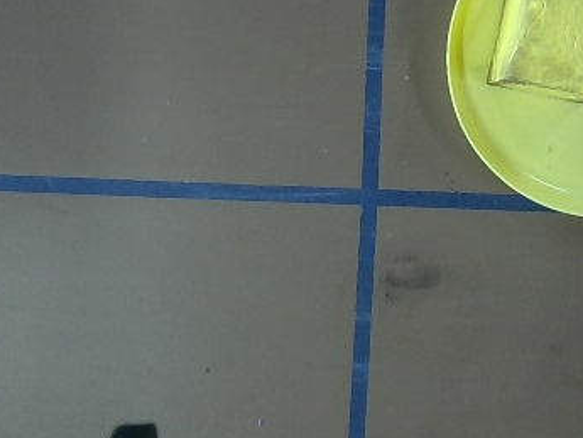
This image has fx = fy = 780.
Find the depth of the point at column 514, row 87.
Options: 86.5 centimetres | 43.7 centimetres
43.7 centimetres
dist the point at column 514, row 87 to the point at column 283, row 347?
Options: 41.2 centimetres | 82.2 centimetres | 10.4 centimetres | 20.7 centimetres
20.7 centimetres
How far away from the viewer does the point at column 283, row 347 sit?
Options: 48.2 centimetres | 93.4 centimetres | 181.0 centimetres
48.2 centimetres
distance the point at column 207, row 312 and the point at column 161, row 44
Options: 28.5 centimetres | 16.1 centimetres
16.1 centimetres
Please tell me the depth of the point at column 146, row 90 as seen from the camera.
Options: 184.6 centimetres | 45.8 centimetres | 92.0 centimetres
45.8 centimetres
